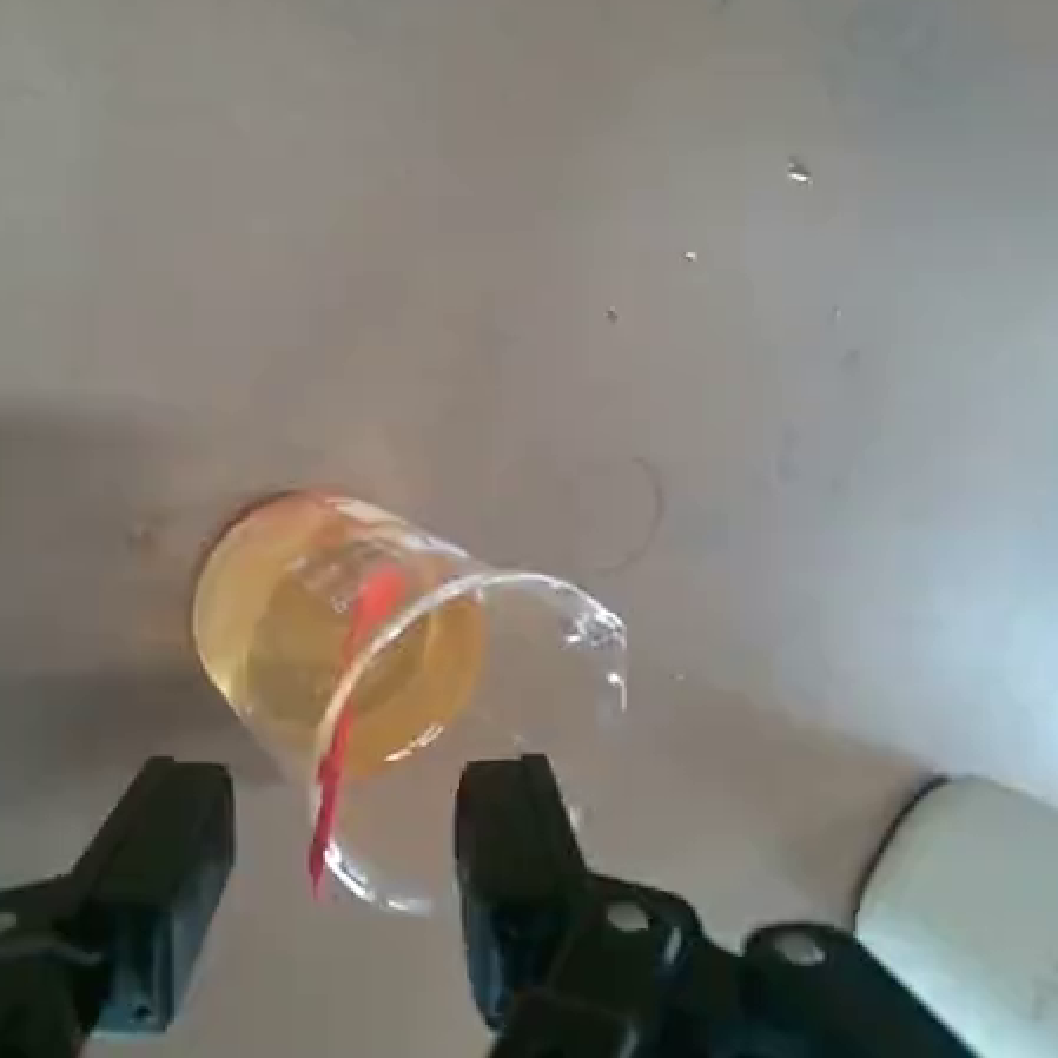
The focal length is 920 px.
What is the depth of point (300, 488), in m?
0.26
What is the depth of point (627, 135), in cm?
28.5
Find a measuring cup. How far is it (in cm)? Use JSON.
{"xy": [335, 684], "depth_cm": 18.2}
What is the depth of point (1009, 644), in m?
0.47
